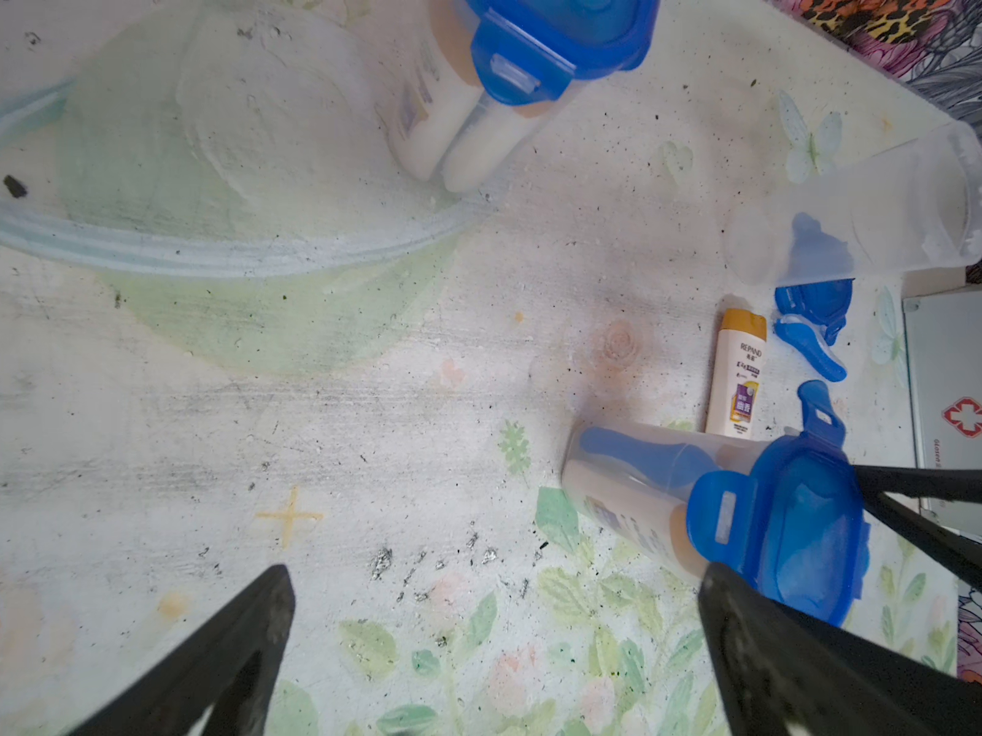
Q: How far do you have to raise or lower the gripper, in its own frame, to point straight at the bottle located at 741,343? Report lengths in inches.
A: down by 2.3
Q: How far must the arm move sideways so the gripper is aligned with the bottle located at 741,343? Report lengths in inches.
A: right by 7.9
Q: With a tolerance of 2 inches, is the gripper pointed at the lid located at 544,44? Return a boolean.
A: False
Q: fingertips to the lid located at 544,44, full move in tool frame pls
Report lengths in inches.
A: right by 0.5, up by 4.4 and forward by 3.7
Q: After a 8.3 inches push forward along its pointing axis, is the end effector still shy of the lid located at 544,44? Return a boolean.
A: False
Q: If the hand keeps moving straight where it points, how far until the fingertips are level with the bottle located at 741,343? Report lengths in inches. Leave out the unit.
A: 9.8
